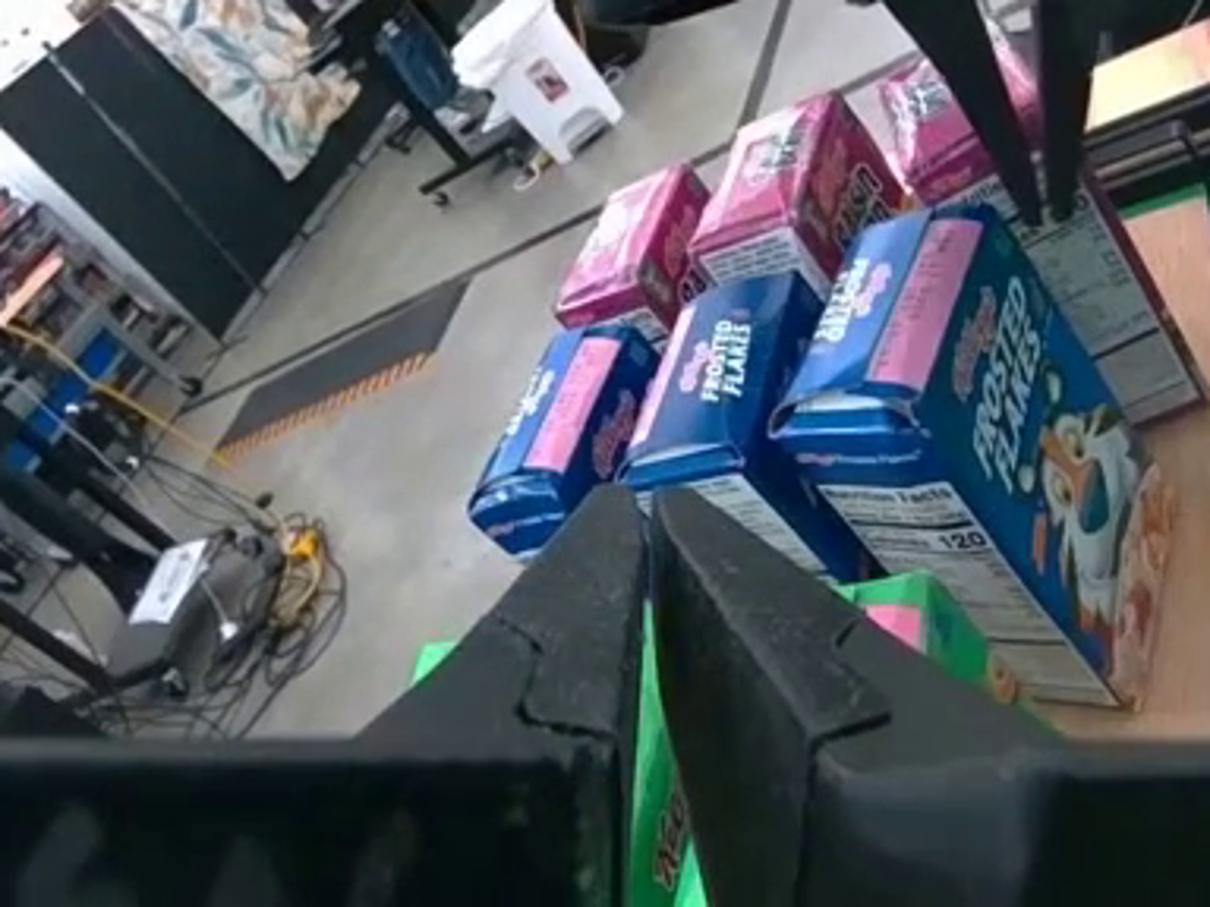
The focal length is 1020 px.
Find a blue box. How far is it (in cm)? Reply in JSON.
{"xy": [959, 436], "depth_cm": 22.6}
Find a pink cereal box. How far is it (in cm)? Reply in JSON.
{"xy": [1085, 259], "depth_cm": 28.8}
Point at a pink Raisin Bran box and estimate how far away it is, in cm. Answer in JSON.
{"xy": [811, 187], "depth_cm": 32.8}
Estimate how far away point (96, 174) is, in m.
5.04
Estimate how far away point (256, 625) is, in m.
2.88
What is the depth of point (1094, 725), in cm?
26.7
